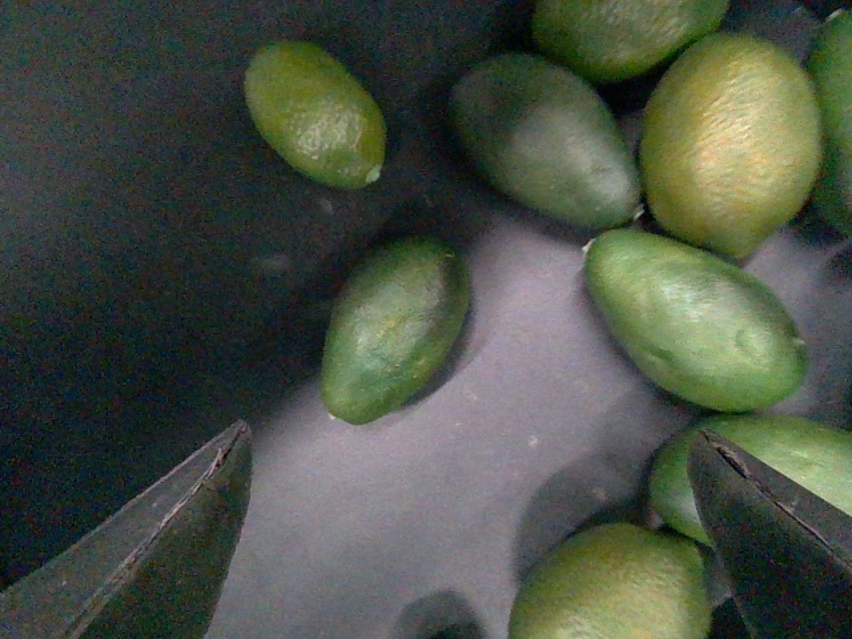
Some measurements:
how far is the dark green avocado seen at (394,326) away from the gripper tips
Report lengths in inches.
5.0 in
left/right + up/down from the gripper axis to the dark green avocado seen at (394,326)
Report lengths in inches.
left: 0.9 in, down: 1.7 in
